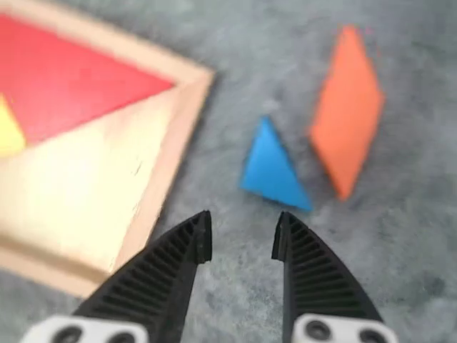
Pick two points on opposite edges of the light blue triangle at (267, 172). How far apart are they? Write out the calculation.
Actual size ≈ 2.5 cm
Edge pixels: (240, 185), (290, 162)
Size in the image = √((290 - 240)² + (185 - 162)²) = 55 px
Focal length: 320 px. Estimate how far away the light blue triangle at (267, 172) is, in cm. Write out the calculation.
Depth = focal length × actual size / size in the image = 320 × 2.5 / 55 = 14.5 cm
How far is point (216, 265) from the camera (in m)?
0.159
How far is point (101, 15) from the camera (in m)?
0.137
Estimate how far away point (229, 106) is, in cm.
14.6
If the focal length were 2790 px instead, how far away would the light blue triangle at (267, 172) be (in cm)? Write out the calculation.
Depth = focal length × actual size / size in the image = 2790 × 2.5 / 55 = 126.8 cm
